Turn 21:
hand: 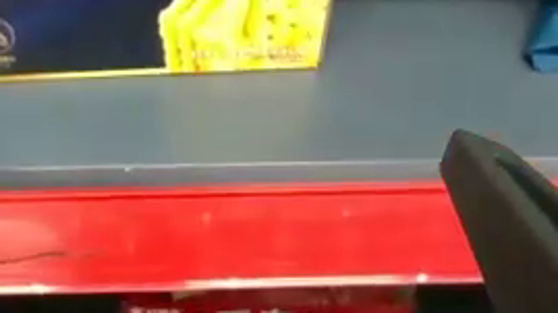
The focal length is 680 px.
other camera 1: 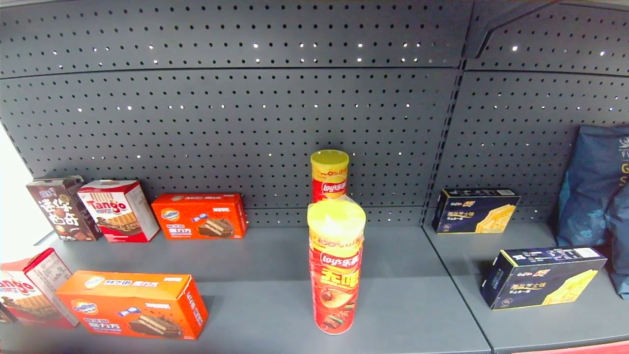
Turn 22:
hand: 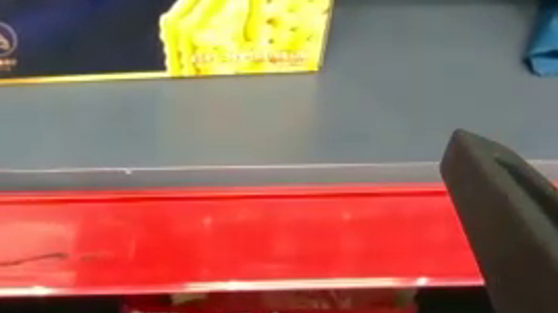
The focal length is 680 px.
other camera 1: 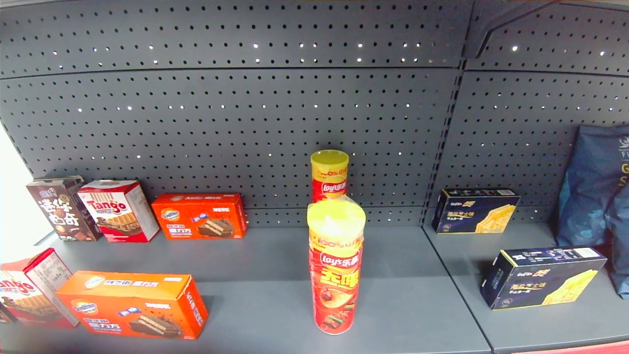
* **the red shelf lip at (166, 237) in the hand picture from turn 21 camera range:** 26 centimeters
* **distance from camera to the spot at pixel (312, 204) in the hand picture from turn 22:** 27 centimeters
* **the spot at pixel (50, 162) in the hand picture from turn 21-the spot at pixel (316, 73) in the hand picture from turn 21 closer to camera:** the spot at pixel (50, 162) in the hand picture from turn 21
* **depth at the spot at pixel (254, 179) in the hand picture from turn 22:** 27 centimeters
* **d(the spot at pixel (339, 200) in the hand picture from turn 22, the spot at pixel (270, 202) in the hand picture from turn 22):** 3 centimeters
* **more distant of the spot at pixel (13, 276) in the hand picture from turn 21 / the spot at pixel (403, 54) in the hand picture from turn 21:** the spot at pixel (403, 54) in the hand picture from turn 21
